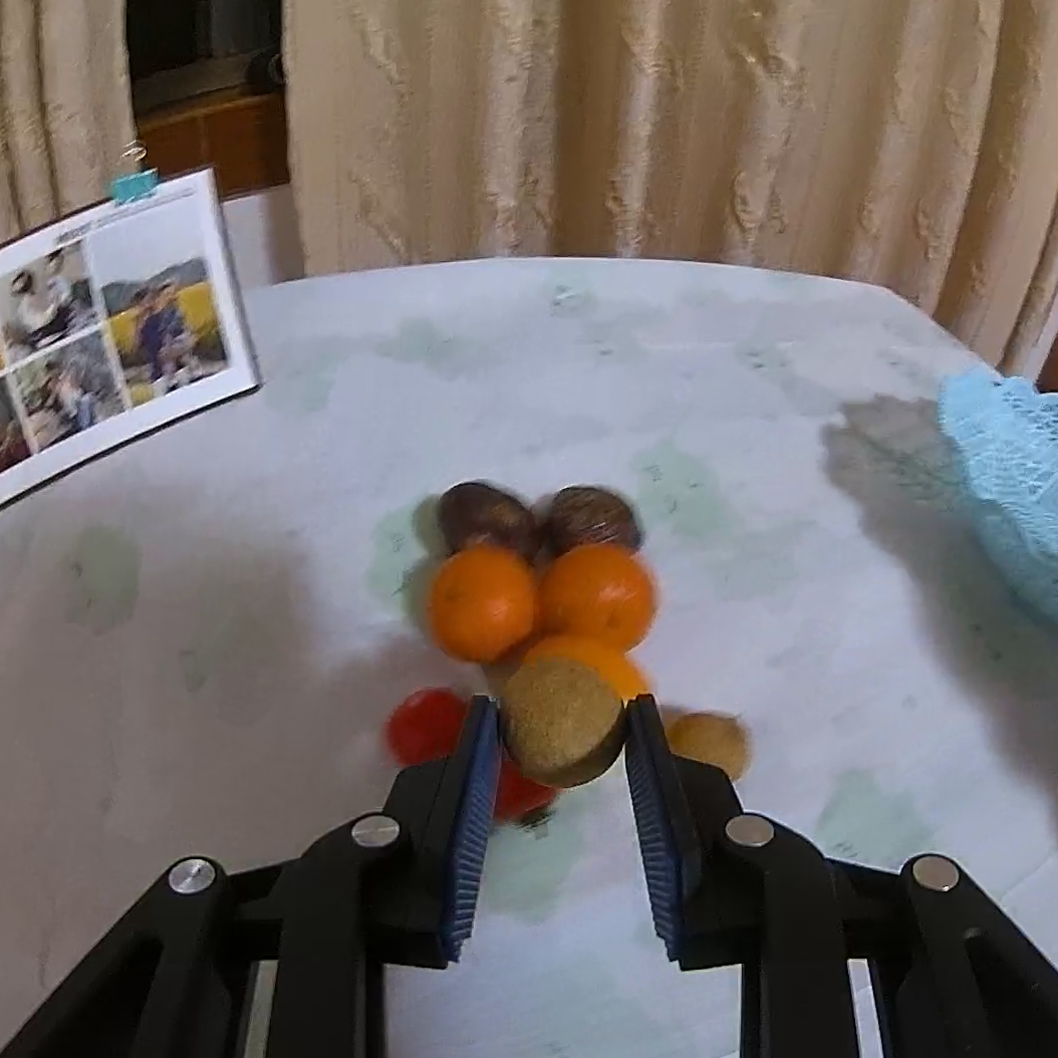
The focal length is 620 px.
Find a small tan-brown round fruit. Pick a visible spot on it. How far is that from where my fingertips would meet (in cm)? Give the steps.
Where the fingertips would meet: at (560, 717), depth ≈ 13.1 cm
Small tan-brown round fruit: at (559, 711), depth ≈ 11.8 cm
Forward = object depth − fingertip depth = 11.8 − 13.1 = -1.3 cm
Right of the fingertips ≈ 0.0 cm
Down from the fingertips ≈ -0.5 cm
Straight-line distance = √(forward² + right² + down²) = √((-1.3)² + 0.0² + (-0.5)²) = 1.4 cm
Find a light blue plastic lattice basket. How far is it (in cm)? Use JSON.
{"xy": [1050, 485], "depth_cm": 31.1}
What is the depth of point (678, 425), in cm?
32.7
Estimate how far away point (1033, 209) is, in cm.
64.9
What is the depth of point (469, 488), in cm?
23.8
